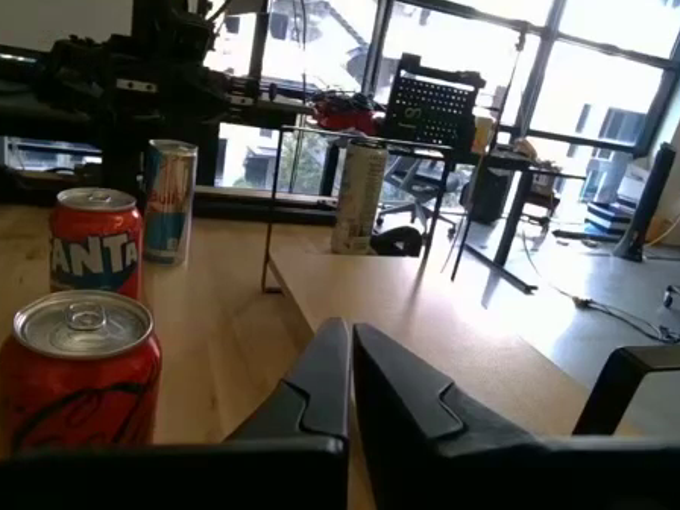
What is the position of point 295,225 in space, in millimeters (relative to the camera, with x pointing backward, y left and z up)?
(-789, 73, 47)

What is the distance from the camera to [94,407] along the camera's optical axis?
189mm

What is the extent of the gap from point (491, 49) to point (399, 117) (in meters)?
1.949

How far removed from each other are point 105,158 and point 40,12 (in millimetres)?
2099

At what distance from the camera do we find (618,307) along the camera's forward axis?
3236mm

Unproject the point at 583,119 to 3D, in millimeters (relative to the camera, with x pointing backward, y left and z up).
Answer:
(-4608, -2222, 1243)

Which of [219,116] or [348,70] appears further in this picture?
[348,70]

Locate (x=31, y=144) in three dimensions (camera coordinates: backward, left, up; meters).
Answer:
(-1.032, 0.674, 0.240)

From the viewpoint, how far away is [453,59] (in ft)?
12.733

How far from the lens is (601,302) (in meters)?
3.270

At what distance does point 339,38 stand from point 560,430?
144.70 inches

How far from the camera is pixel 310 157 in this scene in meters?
3.323

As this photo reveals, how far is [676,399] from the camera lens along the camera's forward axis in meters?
2.292

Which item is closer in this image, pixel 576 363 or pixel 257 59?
pixel 257 59

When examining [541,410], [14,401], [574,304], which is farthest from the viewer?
[574,304]

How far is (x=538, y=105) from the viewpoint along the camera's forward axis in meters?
4.441

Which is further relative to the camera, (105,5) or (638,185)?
(638,185)

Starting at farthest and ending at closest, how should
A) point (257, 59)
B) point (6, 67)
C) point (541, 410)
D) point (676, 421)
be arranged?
1. point (676, 421)
2. point (257, 59)
3. point (6, 67)
4. point (541, 410)

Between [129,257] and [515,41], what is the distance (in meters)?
4.252

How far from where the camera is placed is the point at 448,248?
11.727 ft

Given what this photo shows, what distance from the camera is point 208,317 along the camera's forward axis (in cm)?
46.8

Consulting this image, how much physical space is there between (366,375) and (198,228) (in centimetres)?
64.6

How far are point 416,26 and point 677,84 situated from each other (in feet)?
8.686
